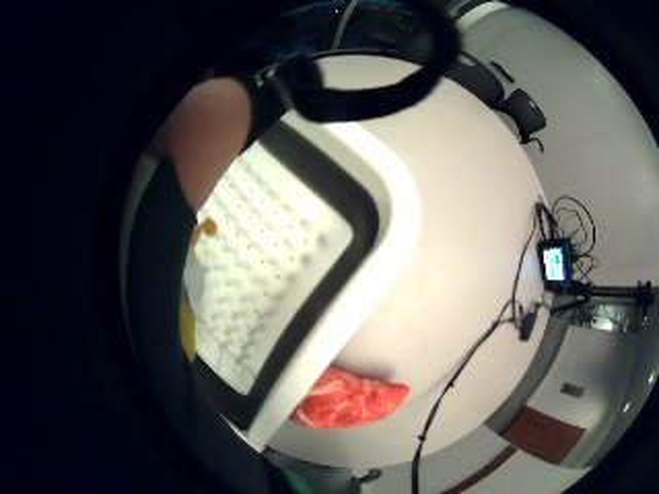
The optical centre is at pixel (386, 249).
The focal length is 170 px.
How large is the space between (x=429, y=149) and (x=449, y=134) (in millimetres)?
96

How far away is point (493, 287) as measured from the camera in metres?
0.316

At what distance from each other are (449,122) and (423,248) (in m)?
0.350

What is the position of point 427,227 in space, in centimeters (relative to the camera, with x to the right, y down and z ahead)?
(7.0, -3.7, 28.4)

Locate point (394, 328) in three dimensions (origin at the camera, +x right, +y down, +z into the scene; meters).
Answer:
(0.013, 0.128, 0.252)

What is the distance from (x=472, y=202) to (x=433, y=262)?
163 millimetres

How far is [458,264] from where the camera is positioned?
29.5 cm

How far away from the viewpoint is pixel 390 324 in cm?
25.1

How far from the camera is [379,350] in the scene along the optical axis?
24.2 centimetres

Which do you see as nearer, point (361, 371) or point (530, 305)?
point (361, 371)

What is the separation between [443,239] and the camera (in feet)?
0.954

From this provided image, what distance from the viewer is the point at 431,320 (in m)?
0.272

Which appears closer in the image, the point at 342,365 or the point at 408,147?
the point at 342,365

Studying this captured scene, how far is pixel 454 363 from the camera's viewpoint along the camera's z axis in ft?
0.906

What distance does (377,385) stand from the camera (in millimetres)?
182

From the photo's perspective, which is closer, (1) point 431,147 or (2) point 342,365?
(2) point 342,365

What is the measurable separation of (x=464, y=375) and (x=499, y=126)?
774 mm

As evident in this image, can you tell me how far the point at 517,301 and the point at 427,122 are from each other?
49.3 centimetres

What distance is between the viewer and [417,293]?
27.0 cm

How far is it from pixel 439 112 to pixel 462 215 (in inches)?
11.71

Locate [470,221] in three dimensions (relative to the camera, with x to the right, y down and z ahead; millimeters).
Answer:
(171, -56, 312)
